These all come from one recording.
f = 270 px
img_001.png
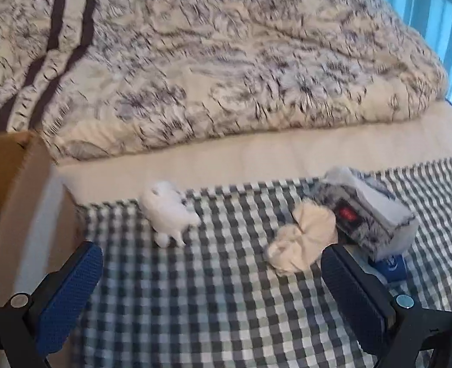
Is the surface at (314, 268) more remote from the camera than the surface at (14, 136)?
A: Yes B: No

A

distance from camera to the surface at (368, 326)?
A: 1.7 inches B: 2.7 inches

B

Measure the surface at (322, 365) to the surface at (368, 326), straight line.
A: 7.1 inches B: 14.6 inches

A

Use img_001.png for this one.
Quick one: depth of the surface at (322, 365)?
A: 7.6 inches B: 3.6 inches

A

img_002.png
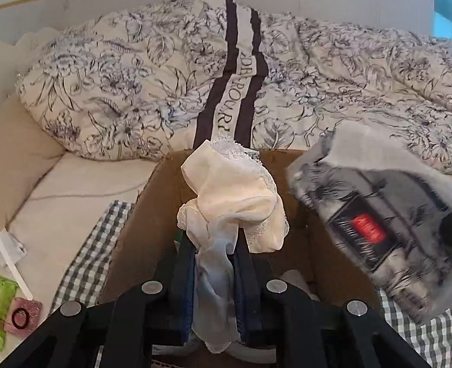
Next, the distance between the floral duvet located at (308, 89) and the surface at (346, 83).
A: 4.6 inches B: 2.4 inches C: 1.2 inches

A

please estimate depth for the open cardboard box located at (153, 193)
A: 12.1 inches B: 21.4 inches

A

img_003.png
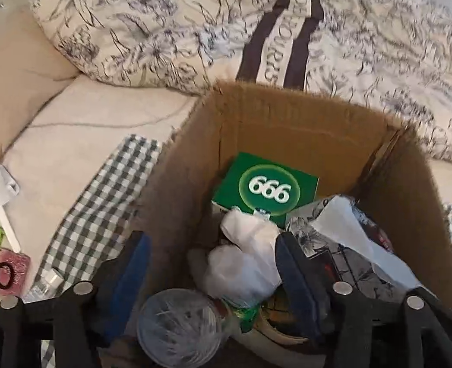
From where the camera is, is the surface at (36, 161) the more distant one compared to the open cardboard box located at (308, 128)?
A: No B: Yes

B

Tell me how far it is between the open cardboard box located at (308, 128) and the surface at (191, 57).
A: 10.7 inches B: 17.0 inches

A

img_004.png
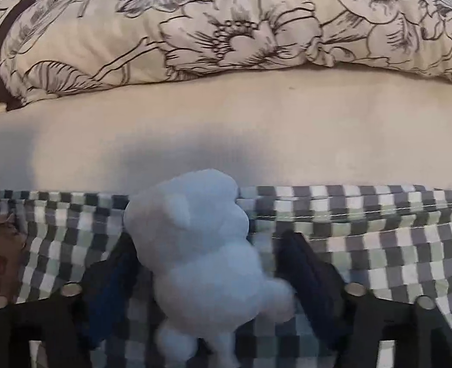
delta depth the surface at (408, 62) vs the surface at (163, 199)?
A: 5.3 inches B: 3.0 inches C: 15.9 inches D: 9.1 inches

B

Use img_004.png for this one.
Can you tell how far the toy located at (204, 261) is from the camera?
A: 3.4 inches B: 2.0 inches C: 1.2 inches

A

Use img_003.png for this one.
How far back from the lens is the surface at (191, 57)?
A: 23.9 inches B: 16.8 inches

B

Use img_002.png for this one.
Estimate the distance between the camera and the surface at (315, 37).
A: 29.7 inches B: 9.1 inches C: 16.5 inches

A

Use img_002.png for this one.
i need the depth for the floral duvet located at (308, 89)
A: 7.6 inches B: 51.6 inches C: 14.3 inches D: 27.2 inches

D

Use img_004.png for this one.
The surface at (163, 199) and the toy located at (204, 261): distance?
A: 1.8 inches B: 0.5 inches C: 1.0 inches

C

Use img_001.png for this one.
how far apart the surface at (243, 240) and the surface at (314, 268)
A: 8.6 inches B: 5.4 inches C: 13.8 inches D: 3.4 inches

D

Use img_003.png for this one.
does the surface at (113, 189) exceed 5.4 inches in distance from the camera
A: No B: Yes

B

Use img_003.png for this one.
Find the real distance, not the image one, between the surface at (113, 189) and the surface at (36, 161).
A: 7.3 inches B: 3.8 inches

A

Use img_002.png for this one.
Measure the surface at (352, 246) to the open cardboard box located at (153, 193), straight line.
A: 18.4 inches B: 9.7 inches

B

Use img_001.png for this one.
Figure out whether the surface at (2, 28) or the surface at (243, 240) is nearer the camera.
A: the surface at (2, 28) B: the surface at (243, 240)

B

